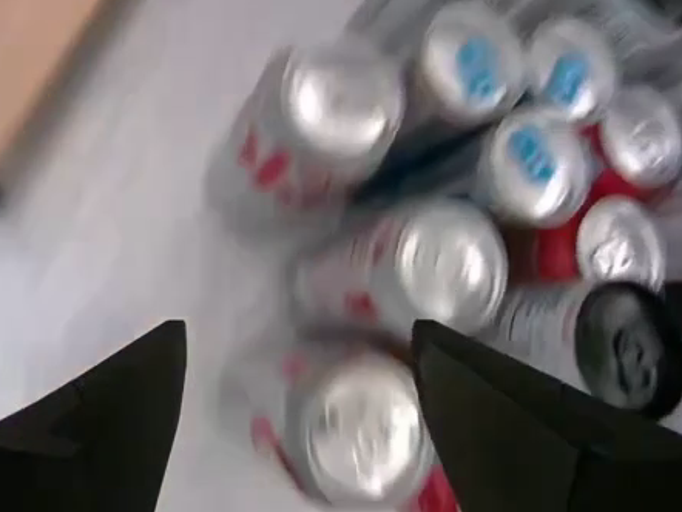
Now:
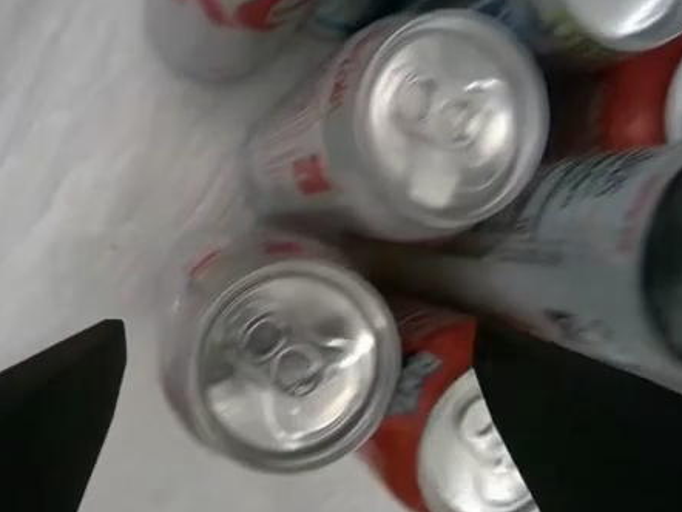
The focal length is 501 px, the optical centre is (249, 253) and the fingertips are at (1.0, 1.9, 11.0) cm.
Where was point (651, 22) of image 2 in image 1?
[558, 205]
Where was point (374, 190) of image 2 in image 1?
[406, 313]
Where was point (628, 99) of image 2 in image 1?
[553, 247]
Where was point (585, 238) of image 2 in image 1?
[541, 338]
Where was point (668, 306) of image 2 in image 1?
[597, 378]
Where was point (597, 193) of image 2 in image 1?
[544, 311]
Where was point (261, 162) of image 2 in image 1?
[308, 288]
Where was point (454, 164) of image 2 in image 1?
[454, 294]
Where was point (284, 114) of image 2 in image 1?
[330, 262]
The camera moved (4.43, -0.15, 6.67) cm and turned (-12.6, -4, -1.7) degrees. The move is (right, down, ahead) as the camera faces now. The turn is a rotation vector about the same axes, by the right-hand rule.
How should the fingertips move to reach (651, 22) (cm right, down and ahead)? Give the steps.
Match in image 1: (558, 205)
Lens distortion: small
Without the rotation = (558, 205) rotated by (12.6, 4, 1.7) degrees = (628, 95)
Shift in y = 95 − 22 = 73 px
Pixels from centre = 95 − 253 = -158 px
Depth = (focal length × move down − pixels from centre × move ahead) ÷ shift = (501 × (-0.15) − (-158) × 6.67) ÷ 73 = (-75.15 − (-1053.86)) ÷ 73 = 978.71 ÷ 73 = 13.4 cm
Right of the camera ≈ 10.9 cm
Down from the camera ≈ -6.3 cm
From the fingertips = (right, down, depth) − fingertips = (10.9, -6.3, 13.4) − (1.0, 1.9, 11.0) = (9.9, -8.2, 2.4) cm
Would closing now pinch that exact spot? no
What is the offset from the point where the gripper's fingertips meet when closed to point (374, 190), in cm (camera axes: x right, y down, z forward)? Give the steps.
Match in image 1: (406, 313)
Lens distortion: small
Without the rotation = (406, 313) rotated by (12.6, 4, 1.7) degrees = (445, 208)
Shift in x = 445 − 374 = 71 px
Pixels from centre = 445 − 249 = 196 px
Depth = (focal length × move right − pixels from centre × move ahead) ÷ shift = (501 × 4.43 − 196 × 6.67) ÷ 71 = (2219.43 − 1307.32) ÷ 71 = 912.11 ÷ 71 = 12.8 cm
Right of the camera = (x − centre x) × depth ÷ focal length = (374 − 249) × 12.8 ÷ 501 = 3.2 cm
Down from the camera = (y − centre y) × depth ÷ focal length = (190 − 253) × 12.8 ÷ 501 = -1.6 cm
From the fingertips = (right, down, depth) − fingertips = (3.2, -1.6, 12.8) − (1.0, 1.9, 11.0) = (2.2, -3.5, 1.8) cm
Would closing now pinch that exact spot? no
